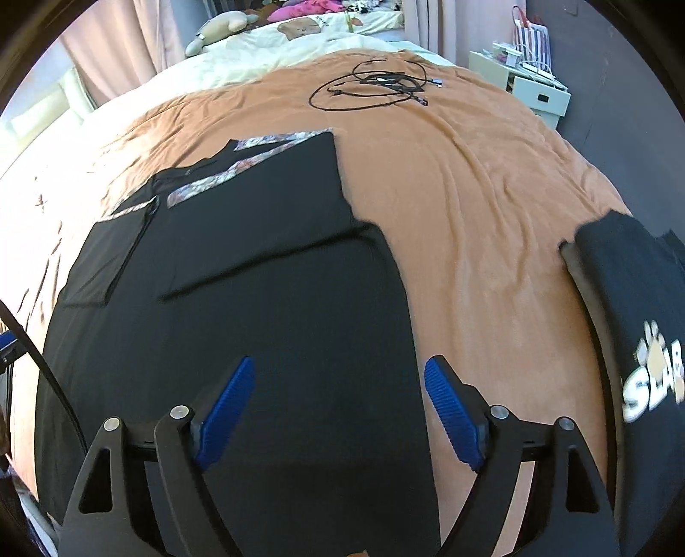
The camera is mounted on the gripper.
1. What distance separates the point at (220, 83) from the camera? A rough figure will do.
I'd say 58 cm.
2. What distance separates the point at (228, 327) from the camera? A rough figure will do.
I'd say 21 cm.
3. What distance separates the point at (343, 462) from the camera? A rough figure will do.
I'd say 15 cm.
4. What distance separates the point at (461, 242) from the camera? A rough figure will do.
I'd say 25 cm.
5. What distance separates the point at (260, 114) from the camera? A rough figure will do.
I'd say 46 cm.
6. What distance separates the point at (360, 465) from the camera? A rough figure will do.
I'd say 15 cm.
